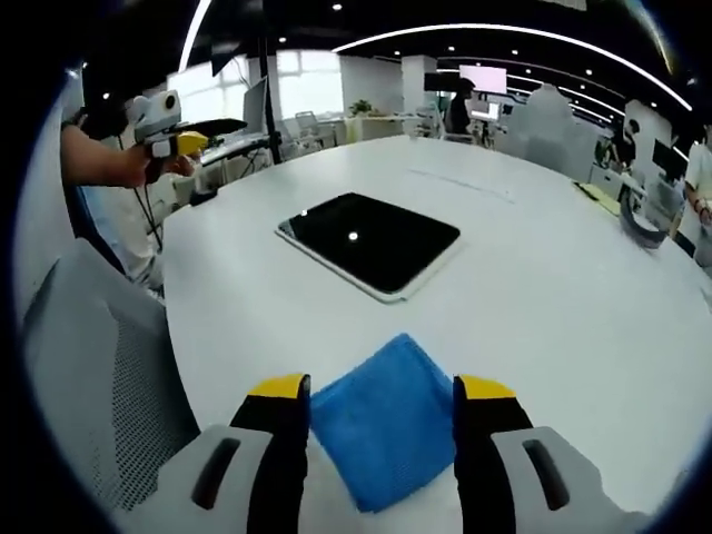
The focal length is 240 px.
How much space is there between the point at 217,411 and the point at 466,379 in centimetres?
18.0

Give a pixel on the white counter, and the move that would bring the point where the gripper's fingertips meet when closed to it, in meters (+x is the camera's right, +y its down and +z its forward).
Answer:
(556, 278), offset (0.220, -0.047, 0.094)

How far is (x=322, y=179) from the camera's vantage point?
0.52 metres

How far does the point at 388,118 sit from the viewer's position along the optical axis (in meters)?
3.24

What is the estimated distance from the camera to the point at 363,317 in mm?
205

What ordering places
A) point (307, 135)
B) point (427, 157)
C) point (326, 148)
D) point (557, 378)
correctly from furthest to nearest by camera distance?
point (326, 148)
point (307, 135)
point (427, 157)
point (557, 378)

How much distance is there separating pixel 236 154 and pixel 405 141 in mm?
718

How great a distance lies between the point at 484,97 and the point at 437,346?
333.0cm

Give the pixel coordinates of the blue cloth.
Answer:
[384, 423]

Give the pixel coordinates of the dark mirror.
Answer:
(369, 241)

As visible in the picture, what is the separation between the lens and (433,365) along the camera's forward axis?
5.81 inches

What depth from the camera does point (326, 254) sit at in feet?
0.90

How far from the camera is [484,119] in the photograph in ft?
7.25

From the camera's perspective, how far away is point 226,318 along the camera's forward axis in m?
0.21

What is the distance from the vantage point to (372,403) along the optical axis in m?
0.12

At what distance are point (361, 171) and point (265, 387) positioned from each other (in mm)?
553

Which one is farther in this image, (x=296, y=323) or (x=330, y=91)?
(x=330, y=91)

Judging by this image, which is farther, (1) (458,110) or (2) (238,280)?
(1) (458,110)

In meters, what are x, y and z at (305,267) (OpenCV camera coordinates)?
(-0.074, -0.005, 0.266)

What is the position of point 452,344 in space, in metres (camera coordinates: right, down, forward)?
(0.068, 0.059, 0.177)
